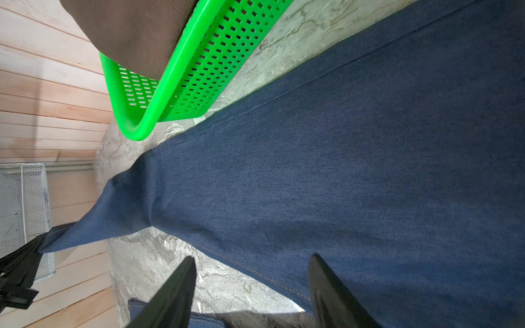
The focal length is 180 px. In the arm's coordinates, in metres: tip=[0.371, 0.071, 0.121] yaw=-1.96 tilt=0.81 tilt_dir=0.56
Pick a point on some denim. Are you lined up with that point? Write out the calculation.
Denim: pixel (363, 164)
Spot straight below the gripper: (317, 215)
Gap right in the image ≈ 0.037 m
Gap up in the image ≈ 0.045 m
Image right, in the arm's axes = (cos(yaw), sin(yaw)) = (cos(-1.96), sin(-1.96)) = (-0.379, -0.925)
Image up, in the arm's axes = (-sin(yaw), cos(yaw)) = (0.925, -0.379)
Move = gap right × image right + gap up × image up = 0.037 × (-0.379, -0.925) + 0.045 × (0.925, -0.379) = (0.028, -0.051) m
New position = tip + move = (0.371, 0.071) + (0.028, -0.051) = (0.399, 0.020) m
Distance to move = √(0.028² + (-0.051)²) = 0.058 m
Lined up (within 0.02 m)? 0.058 ≥ 0.02, so no
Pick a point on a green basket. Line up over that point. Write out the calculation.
Green basket: pixel (228, 26)
Spot straight below the gripper: (317, 215)
Gap right in the image ≈ -0.052 m
Gap up in the image ≈ 0.151 m
Image right, in the arm's axes = (cos(yaw), sin(yaw)) = (cos(-1.96), sin(-1.96)) = (-0.379, -0.925)
Image up, in the arm's axes = (-sin(yaw), cos(yaw)) = (0.925, -0.379)
Move = gap right × image right + gap up × image up = -0.052 × (-0.379, -0.925) + 0.151 × (0.925, -0.379) = (0.159, -0.009) m
New position = tip + move = (0.371, 0.071) + (0.159, -0.009) = (0.530, 0.062) m
Distance to move = √(0.159² + (-0.009)²) = 0.159 m
Lined up before moving (within 0.02 m)? 0.159 ≥ 0.02, so no
